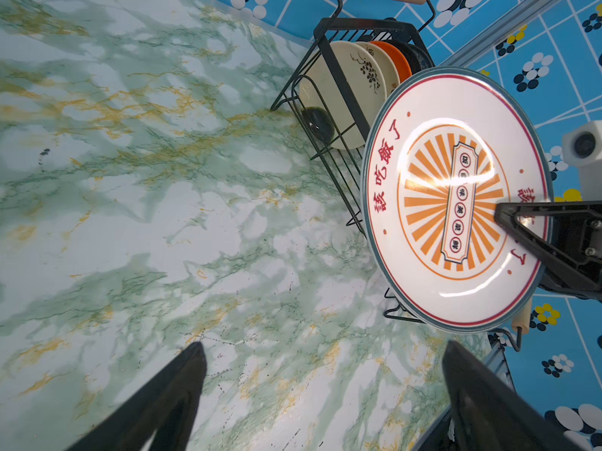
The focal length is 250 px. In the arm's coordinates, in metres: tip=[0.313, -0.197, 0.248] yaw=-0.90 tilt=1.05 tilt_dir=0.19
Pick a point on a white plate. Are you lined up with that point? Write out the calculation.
White plate: pixel (386, 64)
Spot straight below the gripper: (180, 338)
Error right in the picture ≈ 0.189 m
Error up in the picture ≈ 0.364 m
Picture right, in the arm's axes = (cos(yaw), sin(yaw)) = (cos(-0.90), sin(-0.90)) = (0.622, -0.783)
Picture up, in the arm's axes = (-sin(yaw), cos(yaw)) = (0.783, 0.622)
Move = error right * picture right + error up * picture up = 0.189 * (0.622, -0.783) + 0.364 * (0.783, 0.622) = (0.403, 0.078) m
Goal = tip + move = (0.313, -0.197) + (0.403, 0.078) = (0.716, -0.119) m
Length of the move = sqrt(0.403^2 + 0.078^2) = 0.410 m
Lined up (within 0.02 m)? 0.410 >= 0.02, so no
